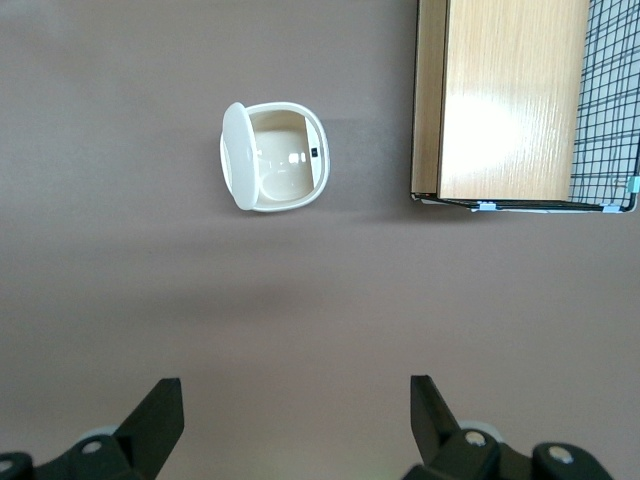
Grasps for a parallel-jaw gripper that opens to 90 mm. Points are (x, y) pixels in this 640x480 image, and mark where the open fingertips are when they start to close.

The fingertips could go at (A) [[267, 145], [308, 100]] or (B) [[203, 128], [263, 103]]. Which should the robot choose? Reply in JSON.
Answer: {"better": "B", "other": "finger_hits_object"}

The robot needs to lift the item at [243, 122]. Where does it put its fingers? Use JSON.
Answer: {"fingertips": [[197, 154], [269, 146]]}

